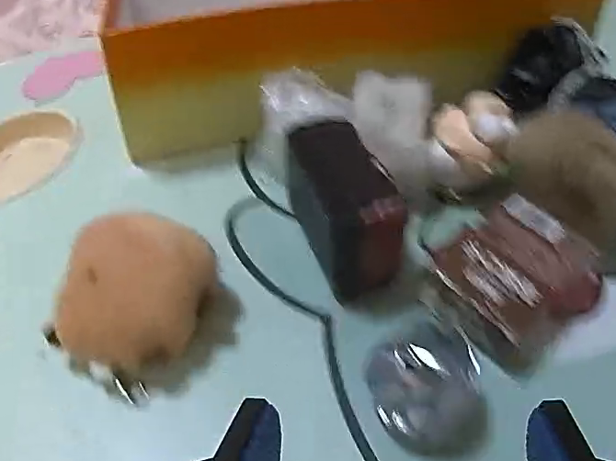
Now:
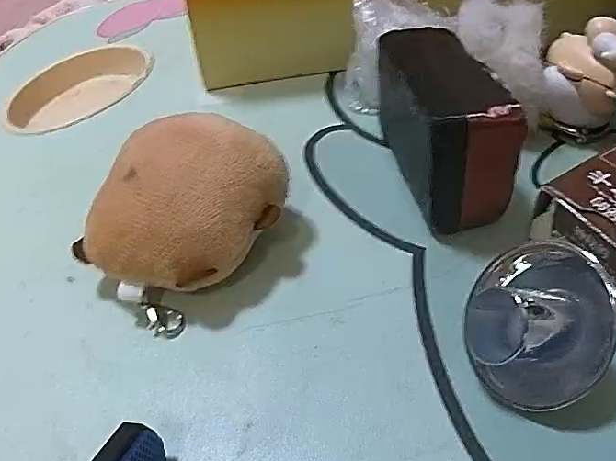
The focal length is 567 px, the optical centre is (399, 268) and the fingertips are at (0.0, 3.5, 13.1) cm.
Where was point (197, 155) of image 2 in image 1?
[146, 259]
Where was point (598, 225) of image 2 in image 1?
[472, 296]
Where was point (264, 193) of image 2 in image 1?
[202, 286]
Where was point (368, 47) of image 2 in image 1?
[275, 131]
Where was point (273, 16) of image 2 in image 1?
[190, 98]
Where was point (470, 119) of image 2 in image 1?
[363, 219]
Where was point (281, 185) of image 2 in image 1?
[213, 276]
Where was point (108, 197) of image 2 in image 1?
[74, 296]
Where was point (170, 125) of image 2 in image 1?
[117, 226]
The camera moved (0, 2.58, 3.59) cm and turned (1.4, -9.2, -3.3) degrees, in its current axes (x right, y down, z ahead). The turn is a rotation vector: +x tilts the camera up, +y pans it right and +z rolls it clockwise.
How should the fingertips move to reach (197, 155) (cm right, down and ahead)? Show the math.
Same point in image 1: (146, 259)
Lens distortion: noticeable, but triangulation still works here
With the camera's turn undone = (146, 259) rotated by (-1.4, 9.2, 3.3) degrees = (249, 262)
Disparity in y = 262 - 155 = 107 px
Pixels from centre = 262 - 268 = -6 px
Depth = (focal length · move down - pixels from centre · move ahead) / disparity = (567 · 2.58 - (-6) · 3.59) / 107 = (1462.86 - (-21.54)) / 107 = 1484.4 / 107 = 13.9 cm
Right of the camera ≈ -5.2 cm
Down from the camera ≈ -2.9 cm
Offset = (right, down, depth) - fingertips = (-5.2, -2.9, 13.9) - (0.0, 3.5, 13.1) = (-5.2, -6.4, 0.8) cm
Between the fingers? no
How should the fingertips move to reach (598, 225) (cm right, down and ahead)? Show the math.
Same point in image 1: (472, 296)
Lens distortion: small
With the camera's turn undone = (472, 296) rotated by (-1.4, 9.2, 3.3) degrees = (565, 318)
Disparity in y = 318 - 225 = 93 px
Pixels from centre = 318 - 268 = 50 px
Depth = (focal length · move down - pixels from centre · move ahead) / disparity = (567 · 2.58 - 50 · 3.59) / 93 = (1462.86 - 179.5) / 93 = 1283.36 / 93 = 13.8 cm
Right of the camera ≈ 5.1 cm
Down from the camera ≈ -1.1 cm
Offset = (right, down, depth) - fingertips = (5.1, -1.1, 13.8) - (0.0, 3.5, 13.1) = (5.1, -4.6, 0.7) cm
Between the fingers? no
